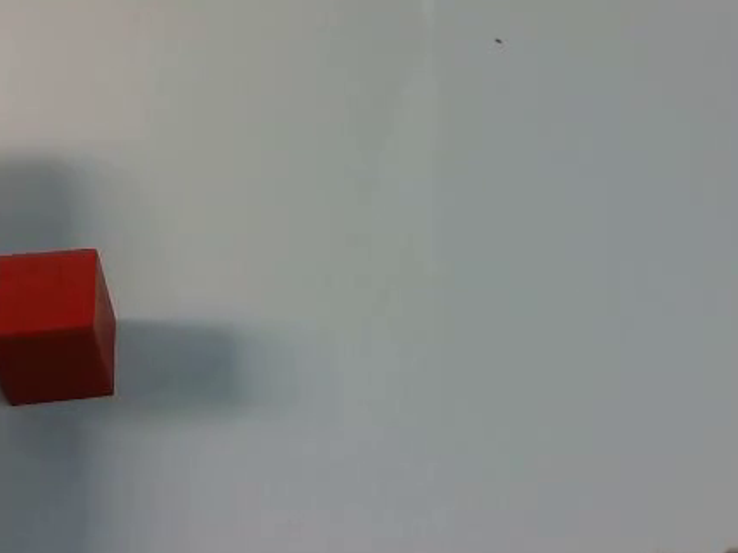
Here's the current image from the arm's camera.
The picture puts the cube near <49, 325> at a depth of 449 millimeters.
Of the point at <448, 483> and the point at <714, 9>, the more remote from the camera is the point at <714, 9>.
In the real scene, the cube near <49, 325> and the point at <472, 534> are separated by 202 millimeters, point to point.
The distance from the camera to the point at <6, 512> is 441 millimeters.
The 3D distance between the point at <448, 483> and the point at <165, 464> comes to 125 millimeters.
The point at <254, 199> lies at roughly 585 millimeters from the camera.
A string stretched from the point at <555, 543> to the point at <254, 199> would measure 256 millimeters.
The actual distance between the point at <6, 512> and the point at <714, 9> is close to 544 millimeters.
